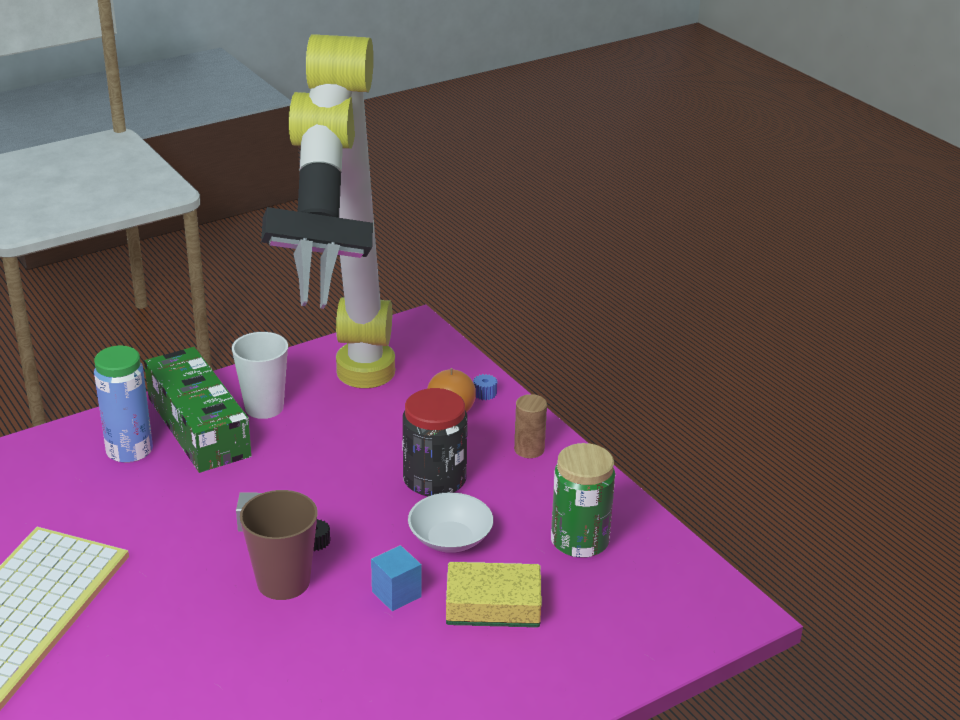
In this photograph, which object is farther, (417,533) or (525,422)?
(525,422)

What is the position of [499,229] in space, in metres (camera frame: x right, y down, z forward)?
(0.052, -0.348, 3.927)

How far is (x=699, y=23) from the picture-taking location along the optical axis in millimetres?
5249

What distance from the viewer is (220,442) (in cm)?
195.5

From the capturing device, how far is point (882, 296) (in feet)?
12.049

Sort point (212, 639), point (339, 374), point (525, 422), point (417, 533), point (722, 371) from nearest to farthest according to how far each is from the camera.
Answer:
1. point (212, 639)
2. point (417, 533)
3. point (525, 422)
4. point (339, 374)
5. point (722, 371)

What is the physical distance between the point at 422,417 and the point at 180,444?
1.203 feet

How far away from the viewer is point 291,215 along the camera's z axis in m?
1.734

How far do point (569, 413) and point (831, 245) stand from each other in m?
1.073

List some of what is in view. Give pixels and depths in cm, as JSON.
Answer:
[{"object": "jar", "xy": [123, 404], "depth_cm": 192.1}, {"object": "cup", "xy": [280, 555], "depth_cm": 171.0}]

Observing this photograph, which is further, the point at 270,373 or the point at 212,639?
the point at 270,373

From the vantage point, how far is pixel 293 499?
69.55 inches

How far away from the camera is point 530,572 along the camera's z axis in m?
1.754

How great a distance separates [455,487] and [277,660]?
14.34 inches

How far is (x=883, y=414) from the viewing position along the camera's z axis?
324.5 cm

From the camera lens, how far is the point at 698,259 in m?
3.812

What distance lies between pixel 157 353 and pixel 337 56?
69.86 inches

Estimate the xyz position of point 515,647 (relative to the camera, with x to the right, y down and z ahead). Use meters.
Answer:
(0.041, 0.332, 1.702)
